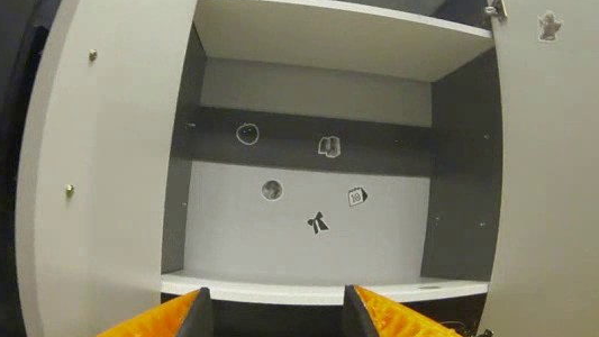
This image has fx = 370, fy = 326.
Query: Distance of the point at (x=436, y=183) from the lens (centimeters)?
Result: Around 67.6 centimeters.
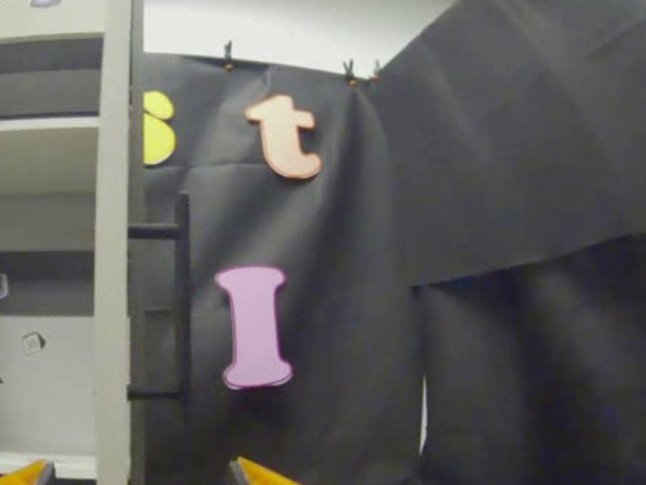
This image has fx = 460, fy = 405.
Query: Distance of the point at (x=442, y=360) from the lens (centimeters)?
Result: Around 104.8 centimeters.
